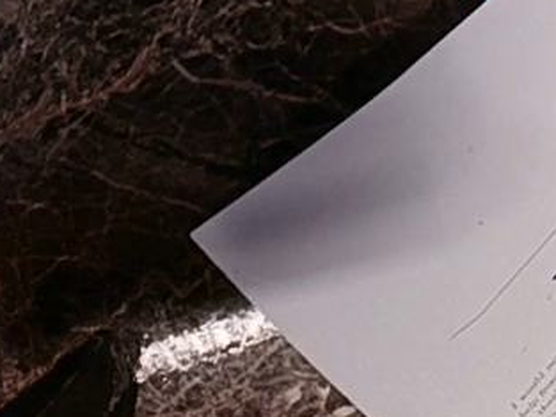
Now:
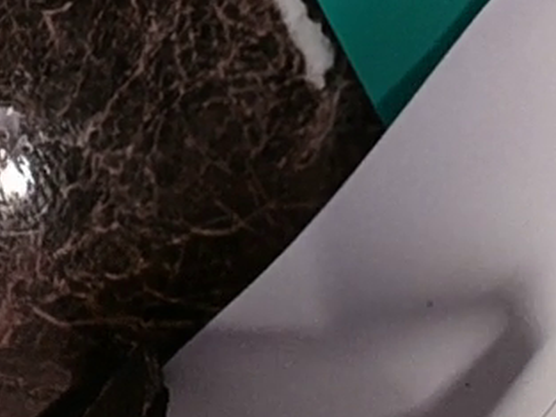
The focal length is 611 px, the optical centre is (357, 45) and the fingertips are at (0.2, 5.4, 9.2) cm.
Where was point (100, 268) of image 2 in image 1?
[244, 37]
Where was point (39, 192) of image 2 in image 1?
out of view
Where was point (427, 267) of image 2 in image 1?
[477, 119]
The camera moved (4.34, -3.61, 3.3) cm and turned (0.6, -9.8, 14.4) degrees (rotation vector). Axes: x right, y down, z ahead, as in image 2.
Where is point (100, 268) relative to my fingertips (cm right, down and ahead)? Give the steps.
Same point in image 1: (244, 37)
Lens distortion: too large to triangulate
Estimated depth ≈ 9.5 cm
Right of the camera ≈ -4.5 cm
Down from the camera ≈ 3.9 cm
From the fingertips = (right, down, depth) - fingertips = (-4.5, 3.9, 9.5) - (0.2, 5.4, 9.2) = (-4.7, -1.5, 0.3) cm
Between the fingers? maybe
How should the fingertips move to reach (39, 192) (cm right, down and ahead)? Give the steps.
Same point in image 1: out of view, so can't triangulate
Estimated depth ≈ 9.4 cm
Right of the camera ≈ -5.5 cm
Down from the camera ≈ 2.6 cm
From the fingertips = (right, down, depth) - fingertips = (-5.5, 2.6, 9.4) - (0.2, 5.4, 9.2) = (-5.7, -2.8, 0.2) cm
Between the fingers? no
